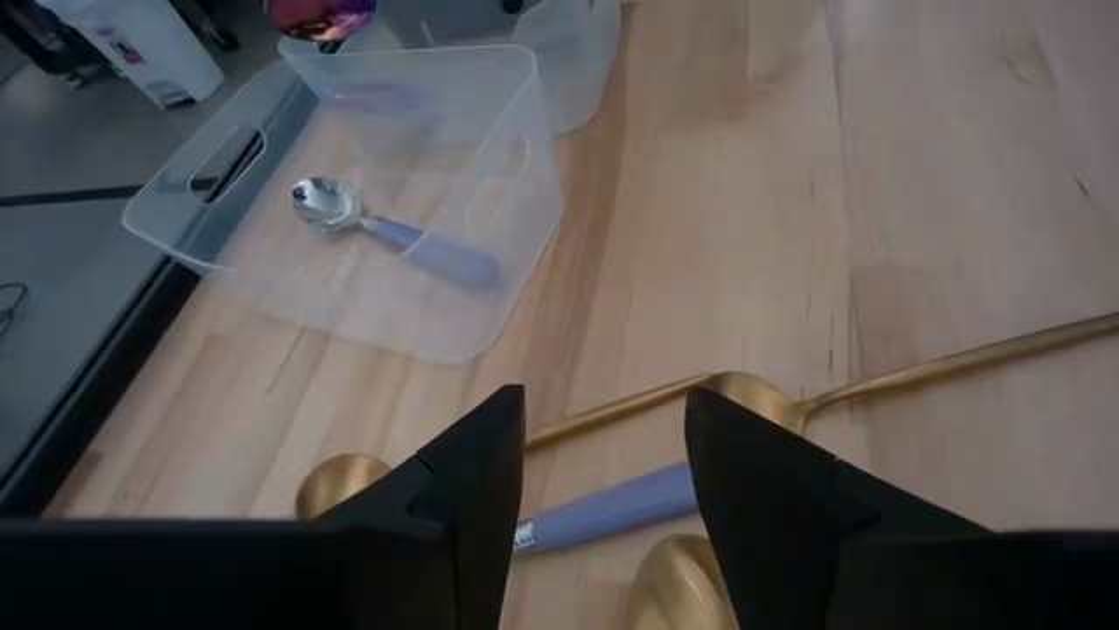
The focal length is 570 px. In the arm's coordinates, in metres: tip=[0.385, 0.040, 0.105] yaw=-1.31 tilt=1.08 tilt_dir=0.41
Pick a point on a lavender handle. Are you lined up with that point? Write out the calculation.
Lavender handle: at (651, 499)
Going straight down, the gripper lands at: (680, 570)
Gap right in the image ≈ -0.007 m
Gap up in the image ≈ 0.027 m
Image right, in the arm's axes = (cos(yaw), sin(yaw)) = (cos(-1.31), sin(-1.31)) = (0.258, -0.966)
Image up, in the arm's axes = (-sin(yaw), cos(yaw)) = (0.966, 0.258)
Move = gap right · image right + gap up · image up = -0.007 · (0.258, -0.966) + 0.027 · (0.966, 0.258) = (0.024, 0.014) m
New position = tip + move = (0.385, 0.040) + (0.024, 0.014) = (0.409, 0.054) m
Distance to move = √(0.024² + 0.014²) = 0.028 m
Lined up (within 0.02 m)? 0.028 ≥ 0.02, so no
